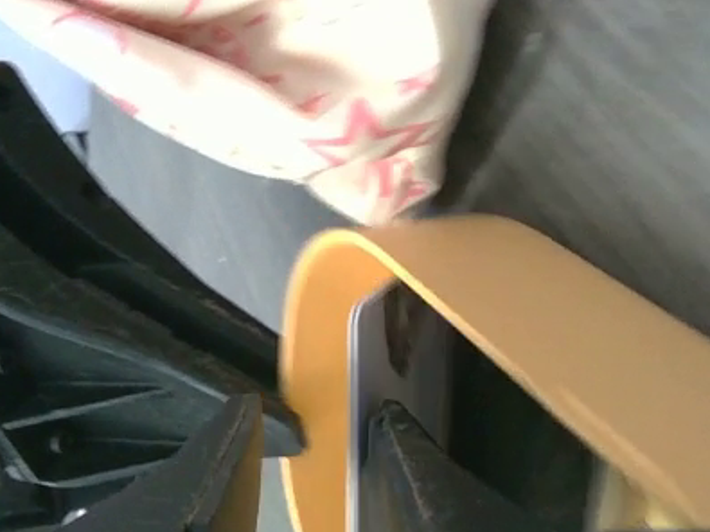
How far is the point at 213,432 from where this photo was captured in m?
0.116

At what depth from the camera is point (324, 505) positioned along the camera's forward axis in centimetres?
19.6

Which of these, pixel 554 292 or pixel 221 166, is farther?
pixel 221 166

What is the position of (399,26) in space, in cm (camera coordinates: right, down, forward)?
(0.8, -4.4, 14.8)

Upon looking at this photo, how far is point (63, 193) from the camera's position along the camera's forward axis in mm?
199

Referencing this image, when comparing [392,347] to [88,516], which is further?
[392,347]

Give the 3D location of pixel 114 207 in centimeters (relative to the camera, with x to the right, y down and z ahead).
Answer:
(-6.4, -1.5, 20.5)

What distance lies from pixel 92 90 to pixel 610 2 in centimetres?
50.8

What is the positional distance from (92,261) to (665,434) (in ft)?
0.489

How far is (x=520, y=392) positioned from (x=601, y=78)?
0.064 m

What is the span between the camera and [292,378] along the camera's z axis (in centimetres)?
18.5

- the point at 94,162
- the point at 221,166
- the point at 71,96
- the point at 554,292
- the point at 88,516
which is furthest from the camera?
the point at 71,96

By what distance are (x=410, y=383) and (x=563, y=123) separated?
60mm

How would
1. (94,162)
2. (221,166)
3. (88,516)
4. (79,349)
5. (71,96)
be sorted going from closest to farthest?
1. (88,516)
2. (79,349)
3. (221,166)
4. (94,162)
5. (71,96)

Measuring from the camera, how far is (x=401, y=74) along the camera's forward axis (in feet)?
0.492

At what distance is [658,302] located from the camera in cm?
14.2

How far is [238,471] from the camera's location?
4.21 inches

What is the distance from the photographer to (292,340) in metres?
0.180

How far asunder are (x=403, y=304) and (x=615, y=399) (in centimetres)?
4.9

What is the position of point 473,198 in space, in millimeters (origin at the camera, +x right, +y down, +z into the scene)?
(28, -16, 187)

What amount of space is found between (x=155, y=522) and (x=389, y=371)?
0.069 m

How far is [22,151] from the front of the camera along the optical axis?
195mm

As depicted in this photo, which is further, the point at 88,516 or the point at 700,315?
the point at 700,315
